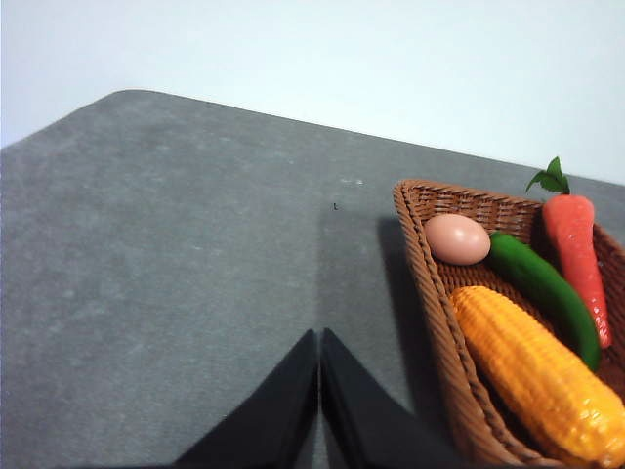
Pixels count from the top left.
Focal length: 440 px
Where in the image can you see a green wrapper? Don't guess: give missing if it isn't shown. missing
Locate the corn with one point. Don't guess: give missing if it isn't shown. (542, 370)
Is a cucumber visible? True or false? True.
